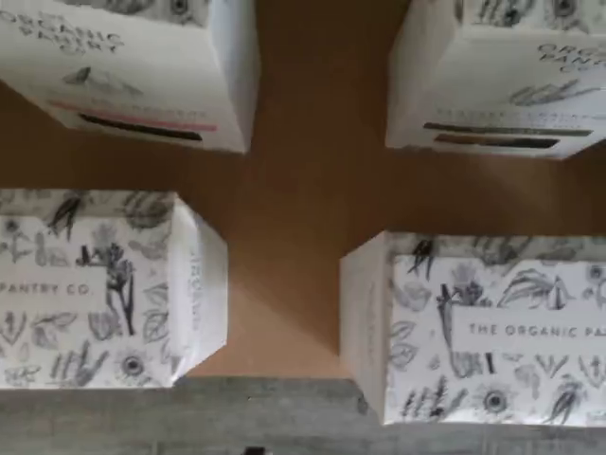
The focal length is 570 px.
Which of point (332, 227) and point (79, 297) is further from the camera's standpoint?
point (332, 227)

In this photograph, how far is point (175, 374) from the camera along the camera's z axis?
0.620 feet

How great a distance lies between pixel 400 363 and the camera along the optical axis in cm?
18.5

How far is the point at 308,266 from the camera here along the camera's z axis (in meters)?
0.37

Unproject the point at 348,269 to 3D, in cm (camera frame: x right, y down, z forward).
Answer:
(2.1, 1.7, 31.0)

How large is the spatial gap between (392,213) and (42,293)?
0.801 feet

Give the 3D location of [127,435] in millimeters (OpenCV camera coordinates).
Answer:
(-136, 145, 424)

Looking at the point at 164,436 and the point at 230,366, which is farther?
the point at 164,436

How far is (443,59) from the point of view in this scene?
0.24 metres

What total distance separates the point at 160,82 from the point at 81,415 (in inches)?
10.97

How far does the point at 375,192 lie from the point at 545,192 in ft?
0.38

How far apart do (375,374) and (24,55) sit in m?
0.20

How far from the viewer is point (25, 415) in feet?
1.38

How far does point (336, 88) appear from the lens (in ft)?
1.27

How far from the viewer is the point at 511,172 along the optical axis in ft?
1.27

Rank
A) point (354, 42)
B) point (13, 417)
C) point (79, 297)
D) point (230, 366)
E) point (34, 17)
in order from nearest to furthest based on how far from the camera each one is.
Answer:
point (79, 297), point (34, 17), point (230, 366), point (354, 42), point (13, 417)

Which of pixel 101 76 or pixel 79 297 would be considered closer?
pixel 79 297

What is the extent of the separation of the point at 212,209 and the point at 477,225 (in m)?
0.18

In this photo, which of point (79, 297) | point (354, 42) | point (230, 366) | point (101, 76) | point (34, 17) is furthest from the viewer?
point (354, 42)

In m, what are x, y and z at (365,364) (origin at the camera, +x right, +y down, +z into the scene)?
(0.022, 0.050, 0.226)

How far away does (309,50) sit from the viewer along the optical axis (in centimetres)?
39.0

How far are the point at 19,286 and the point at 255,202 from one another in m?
0.20

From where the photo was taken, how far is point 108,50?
0.23 m
